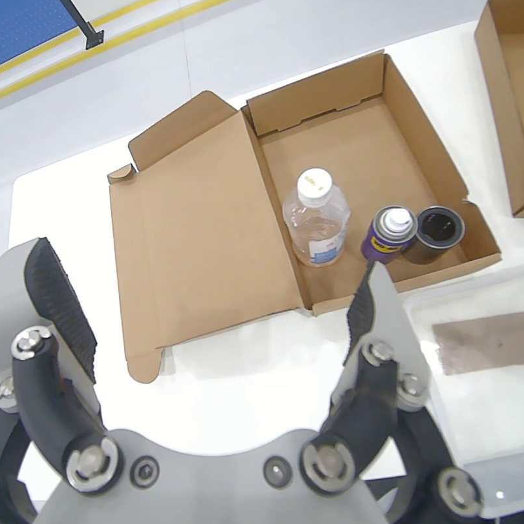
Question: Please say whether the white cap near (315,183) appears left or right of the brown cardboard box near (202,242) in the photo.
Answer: right

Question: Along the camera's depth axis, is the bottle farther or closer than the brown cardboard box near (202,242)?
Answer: closer

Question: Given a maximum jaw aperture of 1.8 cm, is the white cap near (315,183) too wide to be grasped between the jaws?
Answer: Yes

